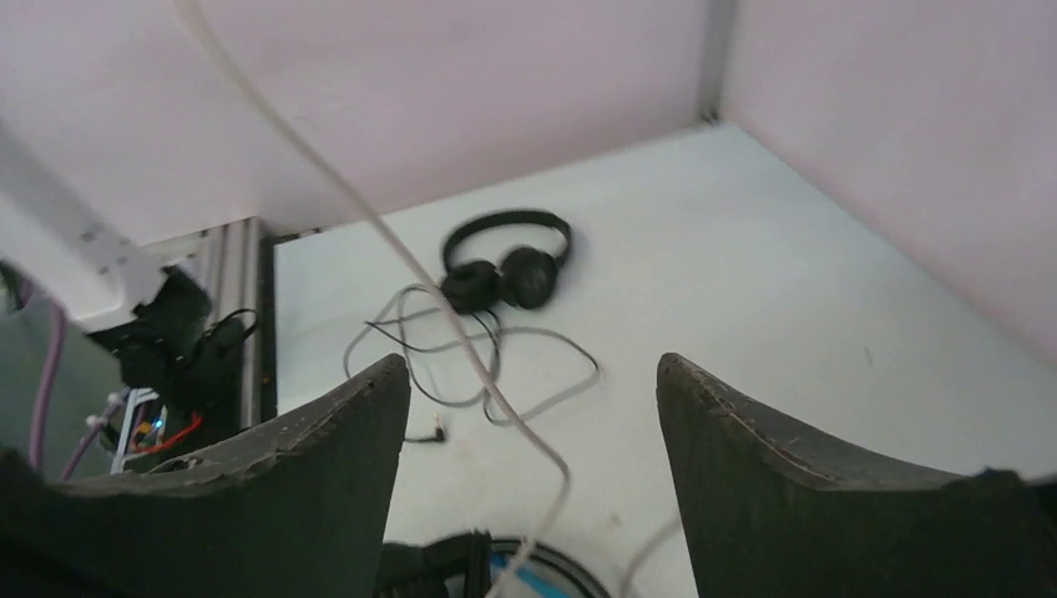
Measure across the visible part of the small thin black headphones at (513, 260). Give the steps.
True span ≈ 15.6 cm
Endpoints: (444, 264), (568, 257)
Span in pixels = √((568 − 444)² + (264 − 257)²) = 124 px
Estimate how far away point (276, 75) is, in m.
0.661
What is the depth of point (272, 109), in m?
0.684
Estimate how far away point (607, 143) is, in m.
0.884
